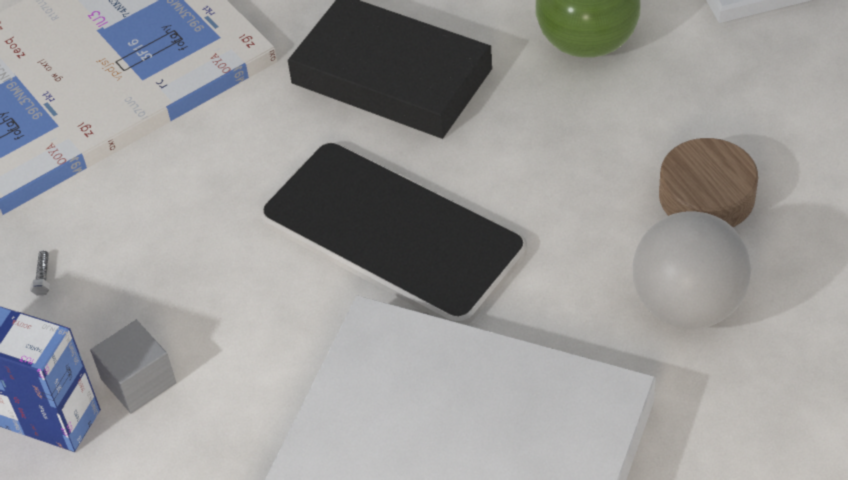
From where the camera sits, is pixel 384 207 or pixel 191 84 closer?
pixel 384 207

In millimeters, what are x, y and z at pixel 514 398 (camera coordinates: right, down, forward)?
(45, 80, 876)

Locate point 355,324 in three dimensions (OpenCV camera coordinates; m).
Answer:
(-0.036, 0.044, 0.911)

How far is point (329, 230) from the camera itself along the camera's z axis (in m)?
0.973

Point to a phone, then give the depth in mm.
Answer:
(395,233), 969 mm

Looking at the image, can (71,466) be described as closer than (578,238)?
Yes

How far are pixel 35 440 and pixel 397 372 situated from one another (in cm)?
19.3

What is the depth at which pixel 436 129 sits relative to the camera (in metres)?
1.016

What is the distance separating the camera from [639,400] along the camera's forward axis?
871 mm

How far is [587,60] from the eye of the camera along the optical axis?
1.054m

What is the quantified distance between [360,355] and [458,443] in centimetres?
7.4

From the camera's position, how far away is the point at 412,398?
0.880 meters

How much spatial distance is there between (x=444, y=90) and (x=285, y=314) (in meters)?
0.169

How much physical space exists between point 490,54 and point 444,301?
18.0cm

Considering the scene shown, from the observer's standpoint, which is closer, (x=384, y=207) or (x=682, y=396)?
(x=682, y=396)

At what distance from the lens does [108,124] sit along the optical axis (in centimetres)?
102.8

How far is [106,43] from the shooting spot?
107.0 cm

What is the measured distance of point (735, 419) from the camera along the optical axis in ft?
2.920

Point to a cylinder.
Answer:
(709, 180)
